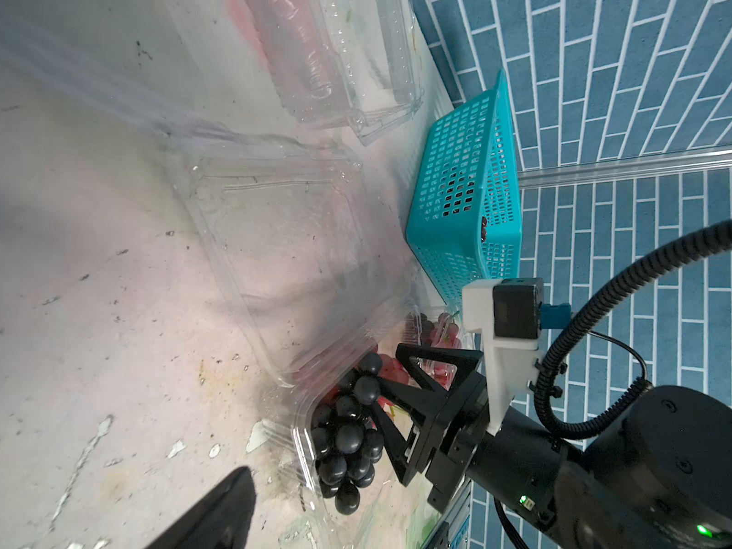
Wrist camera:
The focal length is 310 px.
how far left-right is the teal basket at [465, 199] relative to the hand
Answer: Right: 6.6 cm.
How far does the teal basket lie from the point of view of this shot?
Answer: 34.0 cm.
